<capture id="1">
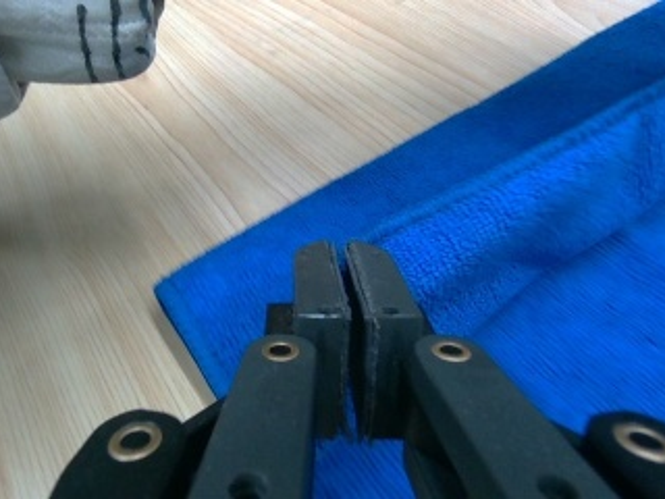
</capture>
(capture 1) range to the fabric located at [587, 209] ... 17.0 centimetres
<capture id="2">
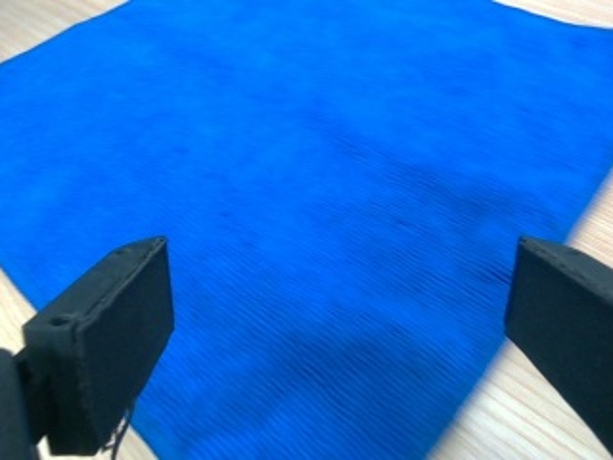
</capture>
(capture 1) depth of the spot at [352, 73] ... 24.6 centimetres
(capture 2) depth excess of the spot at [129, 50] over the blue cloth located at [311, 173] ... 5.8 centimetres
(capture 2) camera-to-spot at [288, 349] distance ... 14.3 centimetres
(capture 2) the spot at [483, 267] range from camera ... 15.9 centimetres
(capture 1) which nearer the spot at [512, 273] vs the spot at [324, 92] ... the spot at [512, 273]
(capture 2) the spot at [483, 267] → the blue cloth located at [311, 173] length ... 8.2 centimetres
